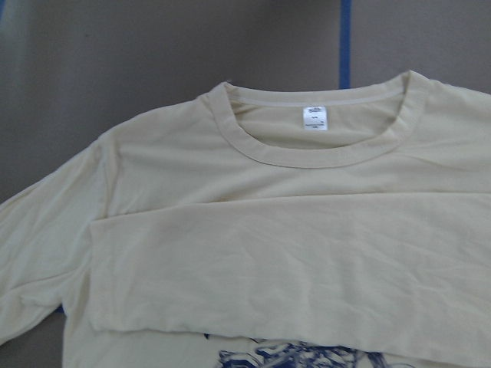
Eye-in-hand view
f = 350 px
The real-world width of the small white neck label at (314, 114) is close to 2.1 cm.
